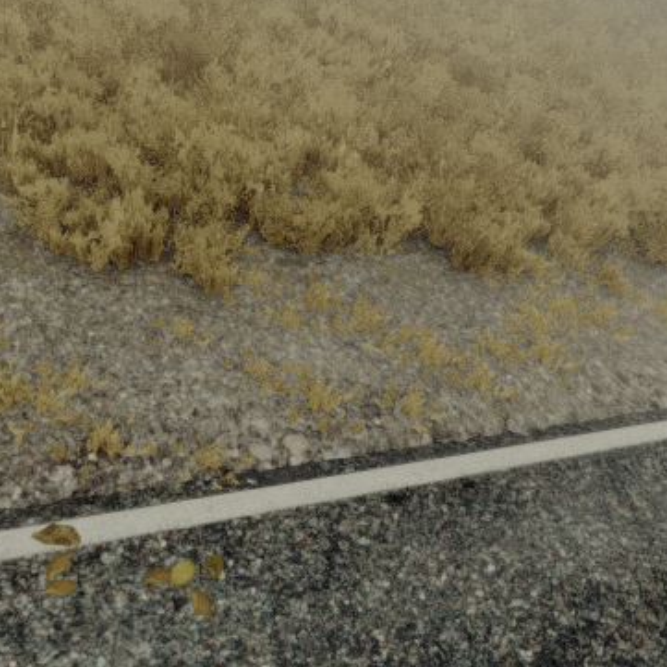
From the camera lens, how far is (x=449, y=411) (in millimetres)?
4640

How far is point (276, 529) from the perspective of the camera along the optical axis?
3.32m

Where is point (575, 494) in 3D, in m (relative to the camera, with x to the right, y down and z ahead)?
(1.68, 1.14, 4.25)

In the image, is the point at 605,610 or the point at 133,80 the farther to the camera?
the point at 133,80

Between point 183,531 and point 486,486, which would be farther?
point 486,486

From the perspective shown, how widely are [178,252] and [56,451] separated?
1.82 meters

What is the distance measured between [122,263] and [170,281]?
0.39 m

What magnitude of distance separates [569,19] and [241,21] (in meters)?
8.41

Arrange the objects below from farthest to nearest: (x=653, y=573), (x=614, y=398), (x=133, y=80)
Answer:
(x=133, y=80) → (x=614, y=398) → (x=653, y=573)

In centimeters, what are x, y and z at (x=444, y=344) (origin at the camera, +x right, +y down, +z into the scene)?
(87, 11, 489)

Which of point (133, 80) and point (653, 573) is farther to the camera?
point (133, 80)

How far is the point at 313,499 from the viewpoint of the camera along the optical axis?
11.6 ft

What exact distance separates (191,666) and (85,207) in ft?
11.7

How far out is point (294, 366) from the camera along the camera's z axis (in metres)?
4.39

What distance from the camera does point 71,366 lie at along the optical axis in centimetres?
380

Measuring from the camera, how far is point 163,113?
6.04m

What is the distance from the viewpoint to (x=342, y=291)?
5.25 m

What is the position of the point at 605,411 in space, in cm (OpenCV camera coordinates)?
(227, 68, 520)

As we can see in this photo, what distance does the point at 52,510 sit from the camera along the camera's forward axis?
3032 millimetres

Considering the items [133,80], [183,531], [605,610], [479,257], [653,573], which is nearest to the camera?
[183,531]

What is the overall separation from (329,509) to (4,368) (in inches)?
84.3

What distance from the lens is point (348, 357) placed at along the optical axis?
185 inches

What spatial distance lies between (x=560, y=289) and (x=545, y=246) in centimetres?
69
